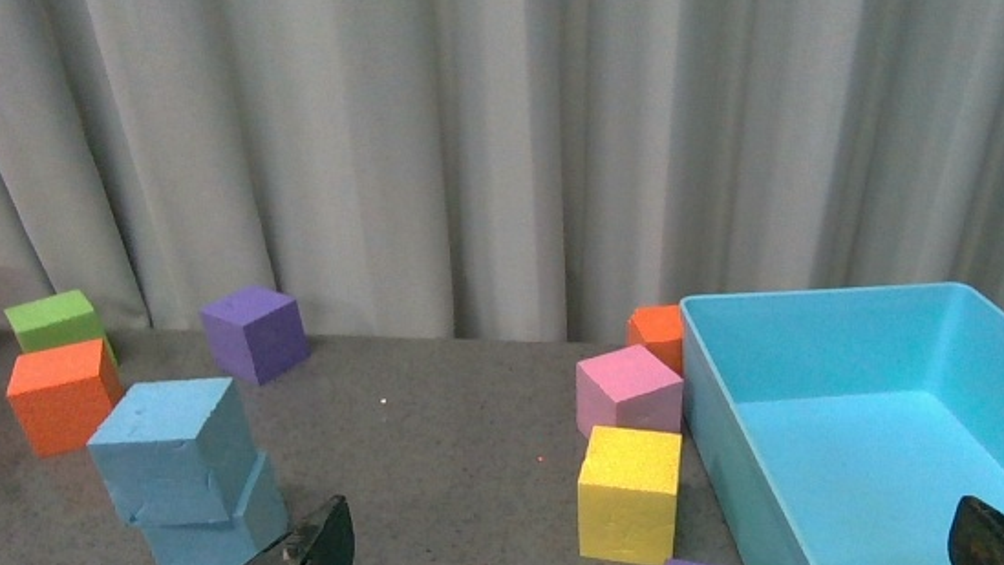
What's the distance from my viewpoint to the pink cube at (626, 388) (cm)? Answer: 51.2
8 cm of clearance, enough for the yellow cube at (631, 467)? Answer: Yes.
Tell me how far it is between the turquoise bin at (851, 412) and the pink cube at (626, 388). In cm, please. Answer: 20.1
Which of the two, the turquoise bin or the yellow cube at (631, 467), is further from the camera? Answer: turquoise bin
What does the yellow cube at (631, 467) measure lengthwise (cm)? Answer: 8.1
